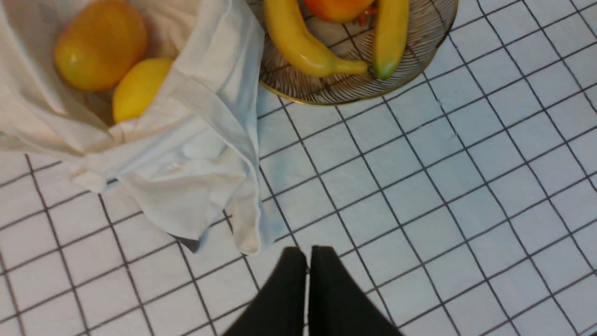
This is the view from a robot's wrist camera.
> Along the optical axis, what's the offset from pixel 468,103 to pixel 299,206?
Approximately -62 mm
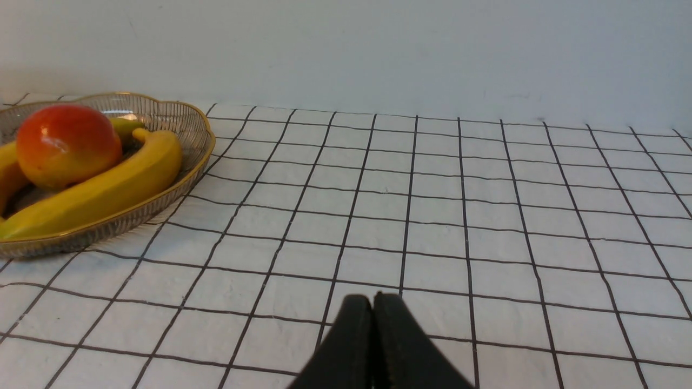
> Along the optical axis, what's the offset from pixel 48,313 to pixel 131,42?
Approximately 238 mm
